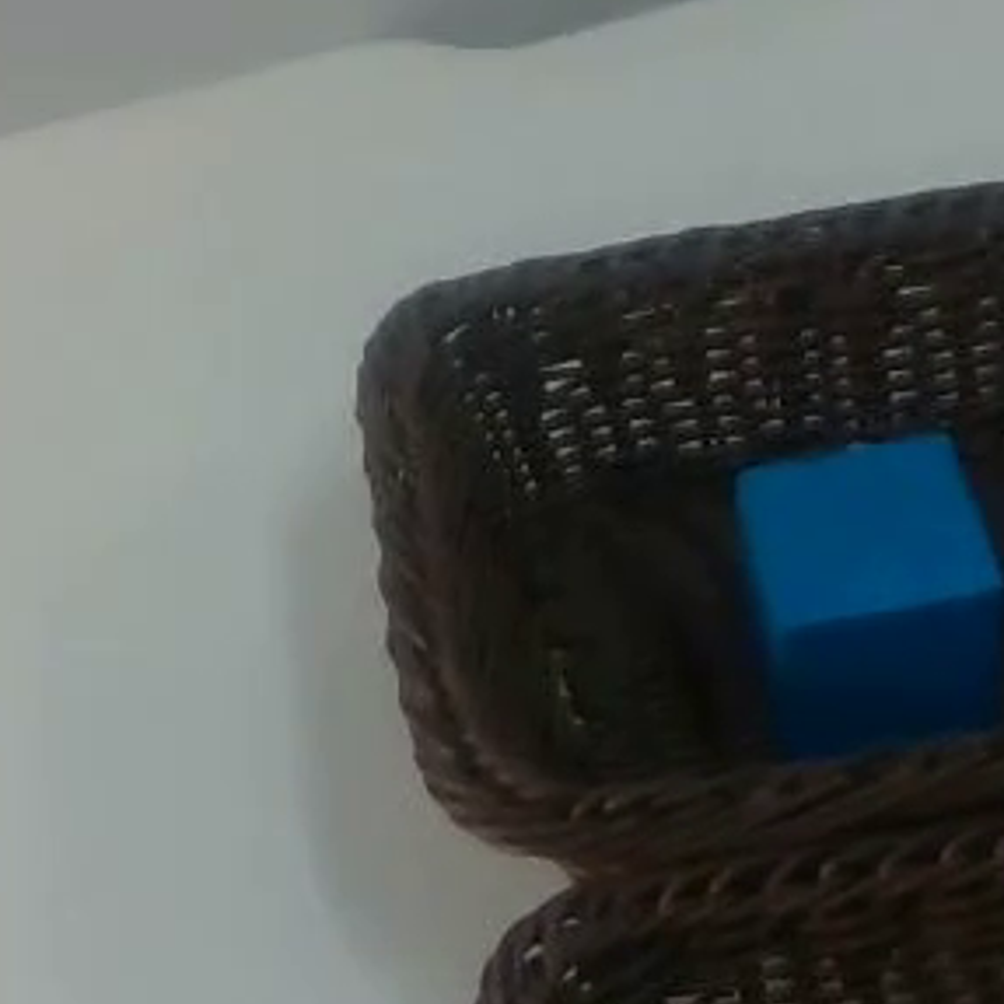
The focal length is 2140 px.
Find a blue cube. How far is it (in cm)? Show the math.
Location: (872, 561)
Endpoints: (762, 615), (1000, 576)
Apparent size = √((1000 - 762)² + (615 - 576)²) = 241 px
Physical size ≈ 5.1 cm
Distance = focal length · physical size / apparent size = 2140 · 5.1 / 241 = 45.3 cm
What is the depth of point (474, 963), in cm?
48.2
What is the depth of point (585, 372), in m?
0.546
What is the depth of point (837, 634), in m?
0.460
